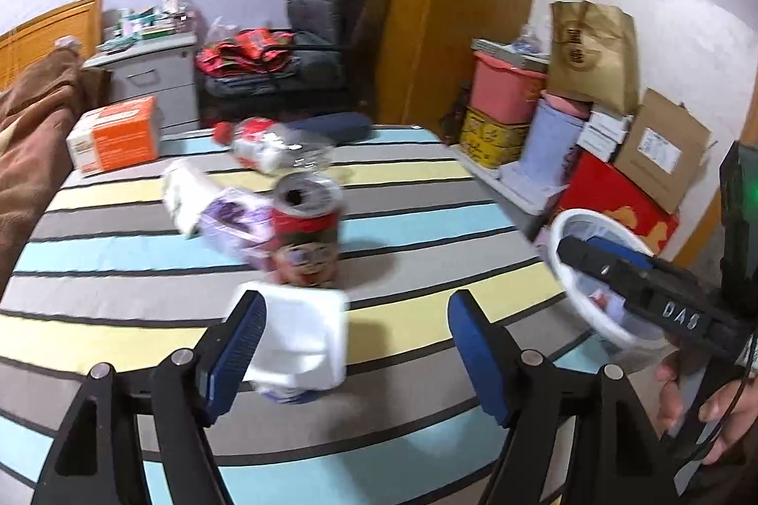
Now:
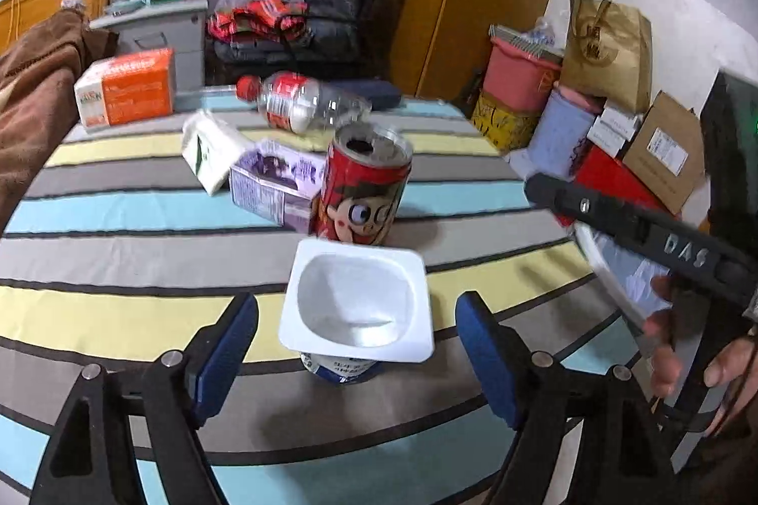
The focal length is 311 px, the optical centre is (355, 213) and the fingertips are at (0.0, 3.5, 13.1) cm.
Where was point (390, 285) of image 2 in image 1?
[314, 321]
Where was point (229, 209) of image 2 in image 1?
[200, 251]
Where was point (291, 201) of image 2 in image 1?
[249, 244]
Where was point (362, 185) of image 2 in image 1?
[297, 233]
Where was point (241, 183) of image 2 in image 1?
[210, 227]
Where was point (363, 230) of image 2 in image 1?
[307, 269]
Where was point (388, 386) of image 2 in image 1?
[328, 406]
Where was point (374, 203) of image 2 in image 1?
[311, 247]
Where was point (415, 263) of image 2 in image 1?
[335, 302]
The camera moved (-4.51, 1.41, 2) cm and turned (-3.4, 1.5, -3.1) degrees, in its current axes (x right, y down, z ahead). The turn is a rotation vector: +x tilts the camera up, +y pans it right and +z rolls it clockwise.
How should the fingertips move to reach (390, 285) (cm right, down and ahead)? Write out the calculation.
Same point in image 1: (314, 321)
Lens distortion: small
Corrected for the turn = (314, 321) rotated by (3.4, -1.5, 3.1) degrees = (301, 299)
Shift in x = 301 − 390 = -89 px
Pixels from centre = 301 − 355 = -54 px
Depth = (focal length × move right − pixels from centre × move ahead) / shift = (311 × (-4.51) − (-54) × 2) / (-89) = (-1402.61 − (-108)) / (-89) = -1294.61 / (-89) = 14.5 cm
Right of the camera = (x − centre x) × depth / focal length = (390 − 355) × 14.5 / 311 = 1.6 cm
Down from the camera = (y − centre y) × depth / focal length = (285 − 213) × 14.5 / 311 = 3.4 cm
Offset = (right, down, depth) − fingertips = (1.6, 3.4, 14.5) − (0.0, 3.5, 13.1) = (1.6, -0.1, 1.4) cm
If I closed now, would that point be between the fingertips? maybe
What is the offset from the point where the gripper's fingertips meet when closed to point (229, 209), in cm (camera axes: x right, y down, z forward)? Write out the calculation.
Same point in image 1: (200, 251)
Lens distortion: too large to triangulate
Estimated depth ≈ 22.6 cm
Right of the camera ≈ -9.7 cm
Down from the camera ≈ -0.3 cm
Offset = (right, down, depth) − fingertips = (-9.7, -0.3, 22.6) − (0.0, 3.5, 13.1) = (-9.7, -3.8, 9.5) cm
If I closed now, would that point be between the fingertips? no
